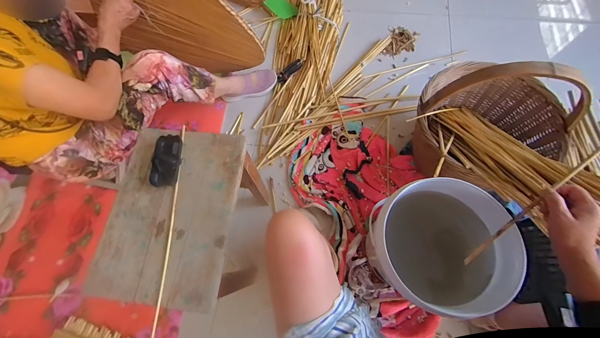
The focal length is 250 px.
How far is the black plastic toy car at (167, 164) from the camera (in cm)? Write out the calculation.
Opposite edges: (170, 134), (162, 186)
Actual span ≈ 11.2 cm
Span in the image = √((170 - 162)² + (186 - 134)²) = 53 px
Depth = focal length · actual span / span in the image = 250 · 11.2 / 53 = 52.8 cm
